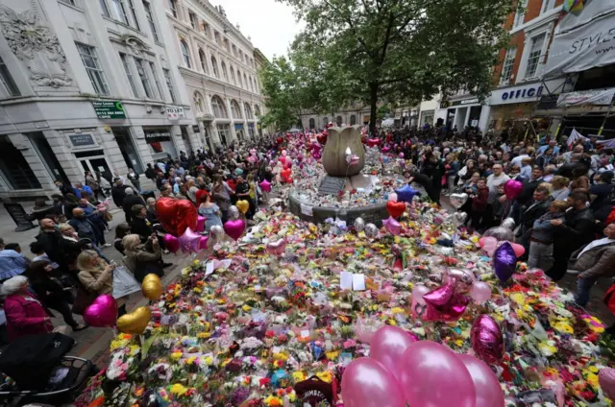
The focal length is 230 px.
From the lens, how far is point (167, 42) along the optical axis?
17.4 meters

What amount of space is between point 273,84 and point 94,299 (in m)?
21.3

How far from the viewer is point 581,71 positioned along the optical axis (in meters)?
11.5

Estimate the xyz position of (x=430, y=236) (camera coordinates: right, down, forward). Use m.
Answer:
(2.36, 0.63, 4.45)

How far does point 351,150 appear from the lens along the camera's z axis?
6.61 meters

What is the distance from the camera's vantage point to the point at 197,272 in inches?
161

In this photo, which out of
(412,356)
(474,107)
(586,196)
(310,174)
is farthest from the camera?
(474,107)

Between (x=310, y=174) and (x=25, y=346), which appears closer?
(x=25, y=346)

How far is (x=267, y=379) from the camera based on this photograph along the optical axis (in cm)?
232

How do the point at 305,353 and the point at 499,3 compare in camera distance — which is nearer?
the point at 305,353

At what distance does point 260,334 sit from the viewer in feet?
9.19

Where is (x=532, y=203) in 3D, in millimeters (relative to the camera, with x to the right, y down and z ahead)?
(4209, 9, 4359)

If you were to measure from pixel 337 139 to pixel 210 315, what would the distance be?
17.1 ft

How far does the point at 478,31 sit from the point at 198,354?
49.7 ft

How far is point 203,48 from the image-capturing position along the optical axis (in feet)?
75.5

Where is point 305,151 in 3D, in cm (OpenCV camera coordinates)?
(-15, -334, 1489)

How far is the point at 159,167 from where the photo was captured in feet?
40.6

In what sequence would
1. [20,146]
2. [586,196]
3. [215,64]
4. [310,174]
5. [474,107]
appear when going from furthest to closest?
[215,64] → [474,107] → [20,146] → [310,174] → [586,196]

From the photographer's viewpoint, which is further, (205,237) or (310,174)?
(310,174)

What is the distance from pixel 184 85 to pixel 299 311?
72.5 ft

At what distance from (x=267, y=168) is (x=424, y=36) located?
9.37 m

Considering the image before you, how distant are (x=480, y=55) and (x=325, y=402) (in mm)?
13470

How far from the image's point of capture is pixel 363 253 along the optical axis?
4145 millimetres
